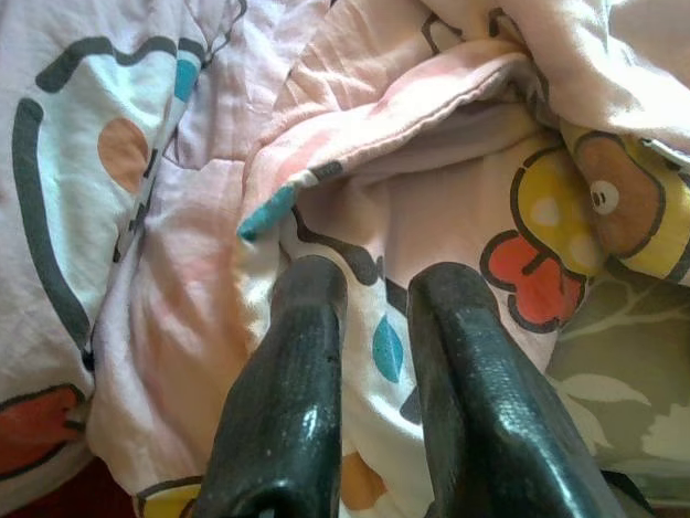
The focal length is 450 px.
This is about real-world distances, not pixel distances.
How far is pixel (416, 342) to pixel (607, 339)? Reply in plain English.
I get 16.1 centimetres.
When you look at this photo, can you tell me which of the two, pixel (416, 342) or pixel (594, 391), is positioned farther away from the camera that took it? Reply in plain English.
Farther: pixel (594, 391)
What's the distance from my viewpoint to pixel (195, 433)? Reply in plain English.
I'd say 20.6 centimetres.
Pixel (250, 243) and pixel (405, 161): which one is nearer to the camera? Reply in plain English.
I'd say pixel (250, 243).
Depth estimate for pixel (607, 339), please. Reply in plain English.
About 20.9 centimetres.
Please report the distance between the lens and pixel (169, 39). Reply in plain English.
24.3 centimetres, roughly.
